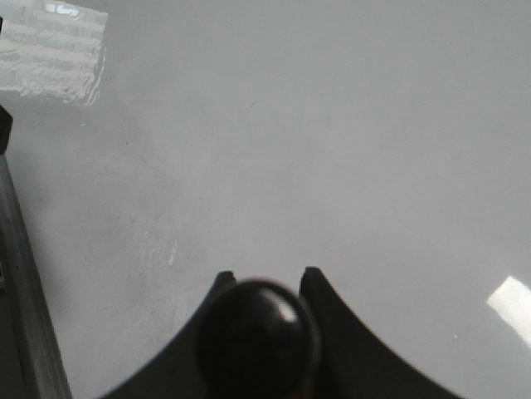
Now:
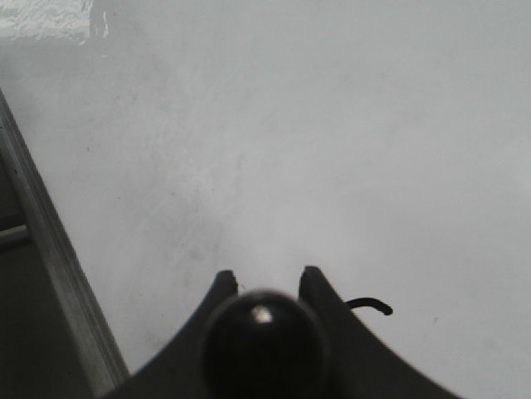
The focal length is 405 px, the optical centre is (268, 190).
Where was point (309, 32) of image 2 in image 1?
[277, 206]
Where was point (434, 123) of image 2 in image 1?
[358, 296]
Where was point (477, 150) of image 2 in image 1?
[385, 323]
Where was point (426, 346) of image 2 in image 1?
out of view
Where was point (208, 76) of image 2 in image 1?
[197, 224]
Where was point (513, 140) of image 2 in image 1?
[410, 320]
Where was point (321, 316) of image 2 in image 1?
on the gripper
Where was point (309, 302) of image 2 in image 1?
on the gripper
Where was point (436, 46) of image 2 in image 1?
[365, 237]
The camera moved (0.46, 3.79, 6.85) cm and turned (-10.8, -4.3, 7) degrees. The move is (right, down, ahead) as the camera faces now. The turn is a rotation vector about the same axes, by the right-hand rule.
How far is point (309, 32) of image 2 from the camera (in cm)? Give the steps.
Match in image 1: (277, 206)
Lens distortion: small
Without the rotation = (277, 206) rotated by (10.8, 4.3, -7) degrees = (305, 126)
Disparity in y = 126 - 32 = 94 px
Pixels from centre = 126 - 190 = -64 px
Depth = (focal length * move down - pixels from centre * move ahead) / disparity = (405 * 3.79 - (-64) * 6.85) / 94 = (1534.95 - (-438.4)) / 94 = 1973.35 / 94 = 21.0 cm
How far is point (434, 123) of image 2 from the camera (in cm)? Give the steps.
Match in image 1: (358, 296)
Lens distortion: small
Without the rotation = (358, 296) rotated by (10.8, 4.3, -7) degrees = (395, 205)
Disparity in y = 205 - 123 = 82 px
Pixels from centre = 205 - 190 = 15 px
Depth = (focal length * move down - pixels from centre * move ahead) / disparity = (405 * 3.79 - 15 * 6.85) / 82 = (1534.95 - 102.75) / 82 = 1432.2 / 82 = 17.5 cm
